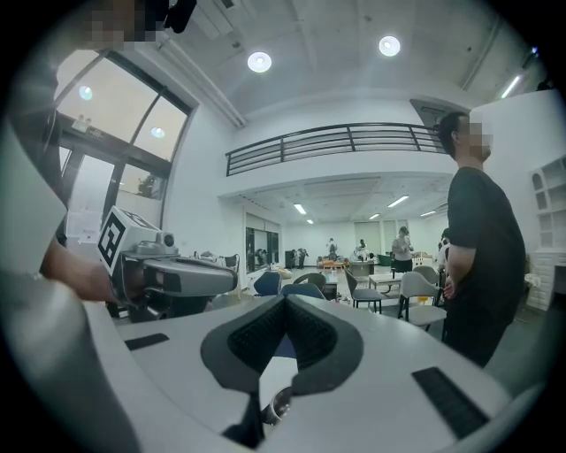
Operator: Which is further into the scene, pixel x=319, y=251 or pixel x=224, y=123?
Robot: pixel x=319, y=251
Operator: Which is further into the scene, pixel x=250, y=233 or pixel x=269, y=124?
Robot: pixel x=250, y=233
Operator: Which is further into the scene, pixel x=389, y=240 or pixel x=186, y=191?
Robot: pixel x=389, y=240
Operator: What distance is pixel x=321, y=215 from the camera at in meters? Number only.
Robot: 5.93
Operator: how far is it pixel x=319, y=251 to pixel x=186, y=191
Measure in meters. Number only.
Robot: 6.05
